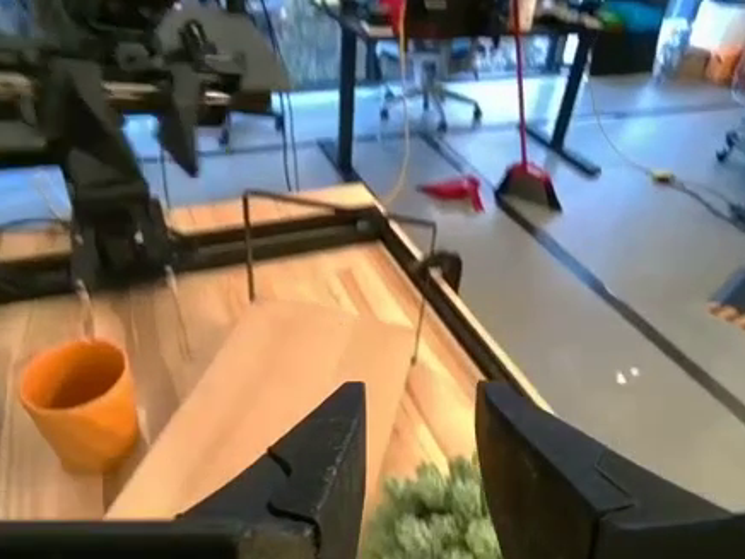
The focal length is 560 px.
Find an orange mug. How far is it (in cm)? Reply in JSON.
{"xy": [76, 378], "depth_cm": 50.1}
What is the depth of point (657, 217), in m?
2.746
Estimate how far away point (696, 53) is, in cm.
421.4
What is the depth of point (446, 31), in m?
2.159
